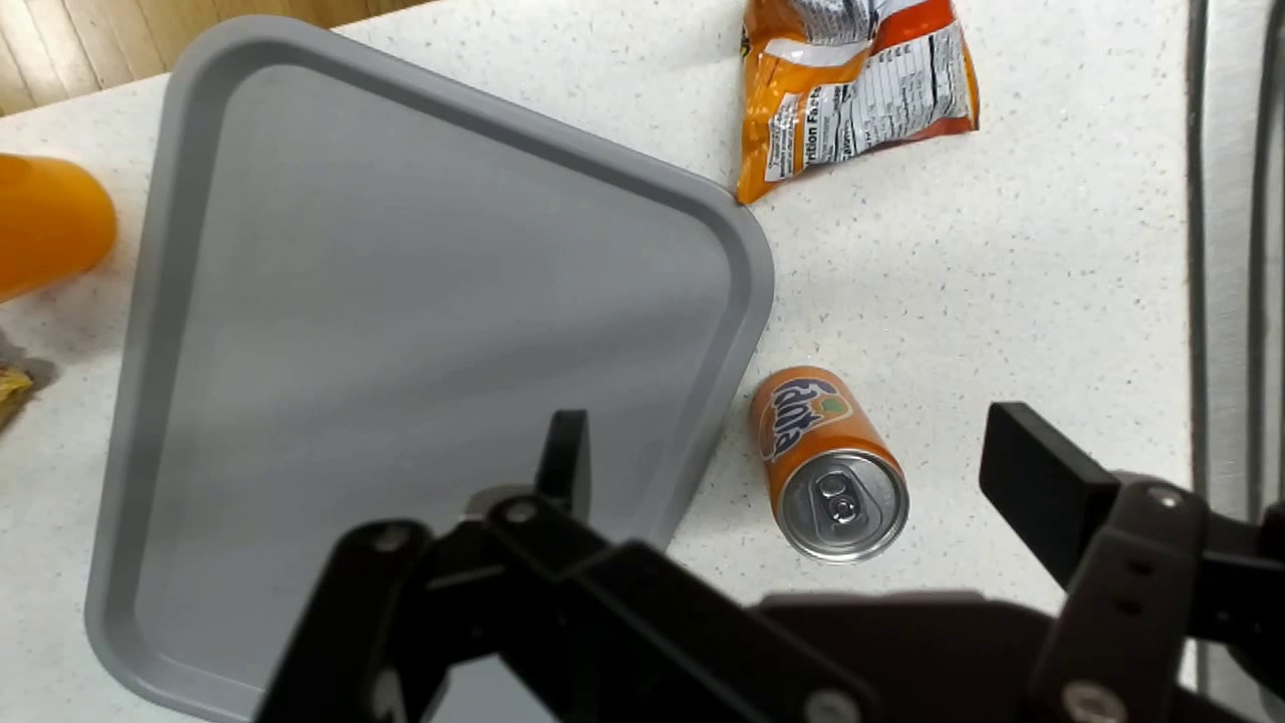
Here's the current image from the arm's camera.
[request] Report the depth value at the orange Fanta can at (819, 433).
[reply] Approximately 30.8cm
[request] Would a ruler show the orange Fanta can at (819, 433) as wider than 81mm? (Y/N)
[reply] N
